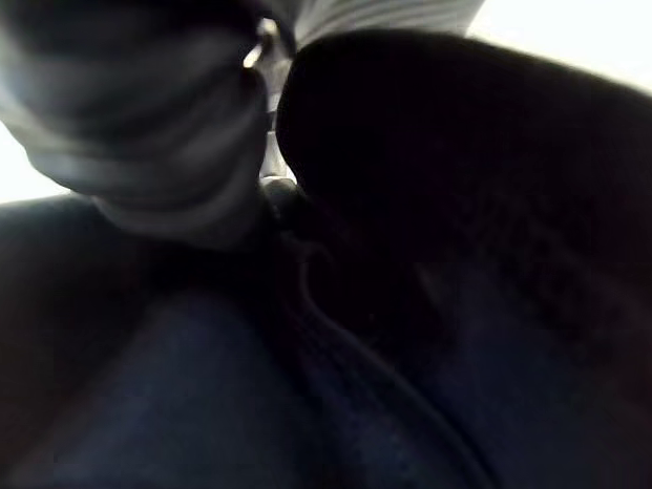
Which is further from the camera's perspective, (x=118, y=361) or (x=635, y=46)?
(x=635, y=46)

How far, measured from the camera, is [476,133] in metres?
0.089

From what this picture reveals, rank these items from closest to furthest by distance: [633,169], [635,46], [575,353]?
[633,169], [575,353], [635,46]

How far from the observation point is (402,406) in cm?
8.8

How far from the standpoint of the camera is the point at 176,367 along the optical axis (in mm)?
87

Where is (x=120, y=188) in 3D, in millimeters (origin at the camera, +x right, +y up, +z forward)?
(-54, 15, 84)

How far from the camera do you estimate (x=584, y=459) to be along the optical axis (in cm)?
6.7

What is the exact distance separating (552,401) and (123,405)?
0.104 m

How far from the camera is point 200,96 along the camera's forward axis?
0.205 ft

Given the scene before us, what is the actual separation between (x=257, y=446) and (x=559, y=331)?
78 millimetres

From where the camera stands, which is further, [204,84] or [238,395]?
[238,395]

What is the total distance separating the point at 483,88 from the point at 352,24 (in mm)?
39

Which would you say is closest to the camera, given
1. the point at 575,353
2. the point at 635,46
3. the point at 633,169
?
the point at 633,169

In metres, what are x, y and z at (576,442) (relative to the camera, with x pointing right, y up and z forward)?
(0.054, -0.042, 0.071)

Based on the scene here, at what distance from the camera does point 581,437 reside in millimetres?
71

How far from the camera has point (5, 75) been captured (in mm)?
47

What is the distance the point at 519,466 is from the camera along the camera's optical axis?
75mm

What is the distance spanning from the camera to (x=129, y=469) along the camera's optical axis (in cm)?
5.6

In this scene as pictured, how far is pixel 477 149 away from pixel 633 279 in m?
0.044

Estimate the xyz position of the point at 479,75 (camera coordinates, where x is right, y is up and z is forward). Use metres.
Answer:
(0.038, 0.042, 0.086)

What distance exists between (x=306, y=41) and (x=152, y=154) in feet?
0.185

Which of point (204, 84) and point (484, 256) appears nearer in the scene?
point (204, 84)
